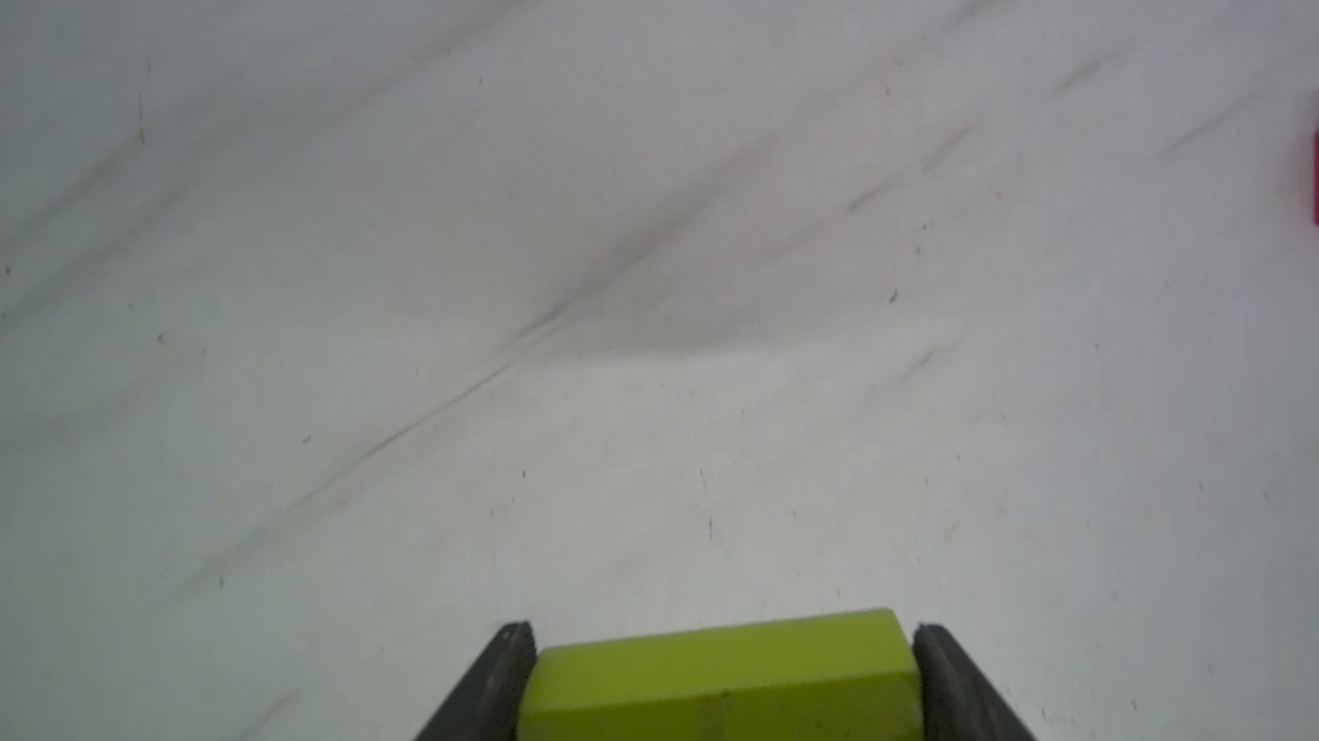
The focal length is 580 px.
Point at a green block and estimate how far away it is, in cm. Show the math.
Position in the image: (741, 732)
Edge pixels: (519, 739), (921, 723)
Apparent span = √((921 − 519)² + (739 − 723)²) = 402 px
Physical span ≈ 5.5 cm
Depth = focal length × physical span ÷ apparent span = 580 × 5.5 ÷ 402 = 7.9 cm
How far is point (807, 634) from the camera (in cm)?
9.2
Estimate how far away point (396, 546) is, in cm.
18.8
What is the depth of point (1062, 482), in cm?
18.2
